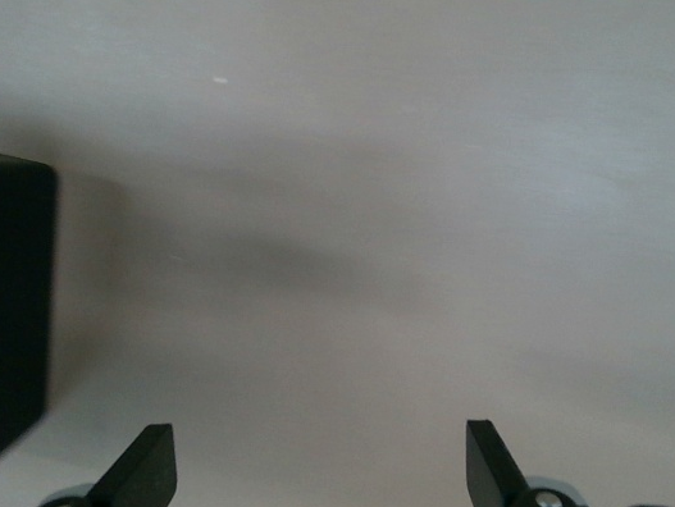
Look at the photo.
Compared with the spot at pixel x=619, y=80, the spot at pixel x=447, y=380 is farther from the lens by 2.3in.
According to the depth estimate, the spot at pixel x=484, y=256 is 13.6in from the camera.
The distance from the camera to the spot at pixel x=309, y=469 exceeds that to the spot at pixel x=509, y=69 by 3.2in.
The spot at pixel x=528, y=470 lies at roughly 14.5in from the camera.
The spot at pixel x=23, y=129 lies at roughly 15.1in from the camera.
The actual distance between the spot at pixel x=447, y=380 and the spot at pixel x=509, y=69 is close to 8.8in.
